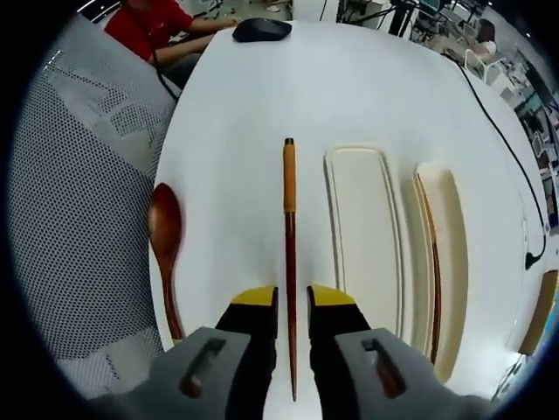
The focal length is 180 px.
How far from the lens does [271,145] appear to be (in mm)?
153

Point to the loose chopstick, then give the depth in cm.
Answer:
[289,253], 13.0 cm

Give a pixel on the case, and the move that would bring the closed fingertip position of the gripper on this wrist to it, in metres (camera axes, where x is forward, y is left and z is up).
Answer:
(362, 227), offset (0.005, -0.045, 0.037)

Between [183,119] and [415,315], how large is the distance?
0.30m

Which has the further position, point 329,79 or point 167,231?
point 329,79

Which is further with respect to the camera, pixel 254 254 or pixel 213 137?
pixel 213 137

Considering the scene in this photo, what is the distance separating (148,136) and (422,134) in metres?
0.31

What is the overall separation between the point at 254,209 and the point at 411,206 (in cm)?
13.1

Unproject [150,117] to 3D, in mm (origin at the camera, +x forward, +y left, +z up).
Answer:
(151, 160, 100)

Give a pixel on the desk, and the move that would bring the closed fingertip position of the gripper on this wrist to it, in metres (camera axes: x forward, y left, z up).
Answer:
[349, 87], offset (0.045, -0.057, 0.188)

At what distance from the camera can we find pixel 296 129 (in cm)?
15.7

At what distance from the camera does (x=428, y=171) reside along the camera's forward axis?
12.9cm

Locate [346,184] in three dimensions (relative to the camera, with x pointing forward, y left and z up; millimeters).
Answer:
(142, -45, 16)

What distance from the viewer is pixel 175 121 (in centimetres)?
16.7

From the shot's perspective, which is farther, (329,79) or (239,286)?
(329,79)

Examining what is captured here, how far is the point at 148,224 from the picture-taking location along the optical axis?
4.92 inches

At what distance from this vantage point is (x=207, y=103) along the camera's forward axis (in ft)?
0.56

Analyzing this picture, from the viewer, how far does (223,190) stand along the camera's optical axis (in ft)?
0.47

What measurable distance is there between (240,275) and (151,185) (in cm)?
14.2

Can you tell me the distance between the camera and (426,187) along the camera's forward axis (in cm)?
13.2
